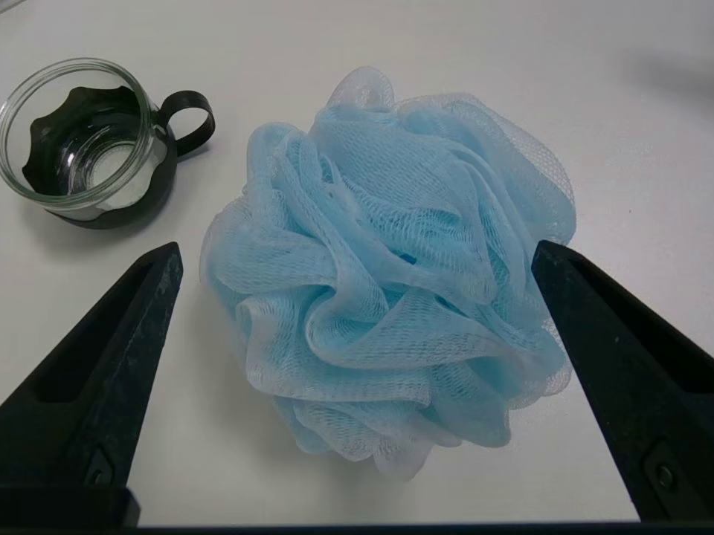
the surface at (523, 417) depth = 22.0 cm.
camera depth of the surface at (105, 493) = 5.7 cm.
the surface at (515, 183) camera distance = 13.8 cm.
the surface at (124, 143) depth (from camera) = 25.2 cm.
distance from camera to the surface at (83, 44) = 28.7 cm.
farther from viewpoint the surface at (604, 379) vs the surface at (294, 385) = The surface at (294, 385).
